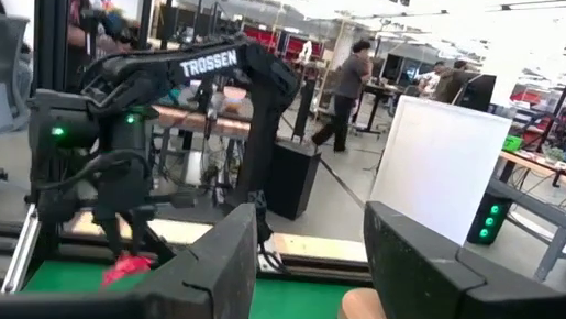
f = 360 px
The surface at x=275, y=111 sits 62 centimeters from the camera.
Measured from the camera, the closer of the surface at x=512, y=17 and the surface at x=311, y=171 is the surface at x=311, y=171.
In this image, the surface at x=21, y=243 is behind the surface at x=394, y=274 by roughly 47 centimeters.
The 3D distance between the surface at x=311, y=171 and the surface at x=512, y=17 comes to 343 centimeters.
